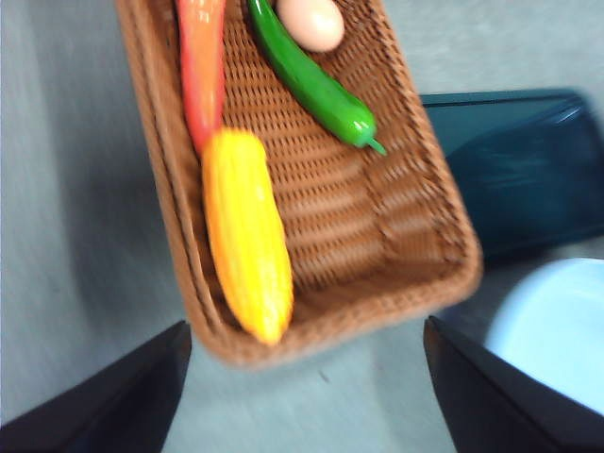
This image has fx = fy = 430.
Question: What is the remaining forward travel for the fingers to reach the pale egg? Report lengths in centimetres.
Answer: 27.2 centimetres

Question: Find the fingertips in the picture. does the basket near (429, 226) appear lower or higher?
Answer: higher

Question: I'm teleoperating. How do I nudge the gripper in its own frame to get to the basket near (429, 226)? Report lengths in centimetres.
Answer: right 8.9 centimetres, down 4.1 centimetres and forward 19.5 centimetres

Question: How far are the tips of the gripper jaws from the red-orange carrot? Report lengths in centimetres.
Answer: 23.2 centimetres

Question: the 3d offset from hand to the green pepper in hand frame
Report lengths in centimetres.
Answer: right 0.2 centimetres, up 6.0 centimetres and forward 24.7 centimetres

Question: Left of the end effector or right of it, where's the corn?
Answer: left

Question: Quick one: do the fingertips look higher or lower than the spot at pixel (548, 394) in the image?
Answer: higher

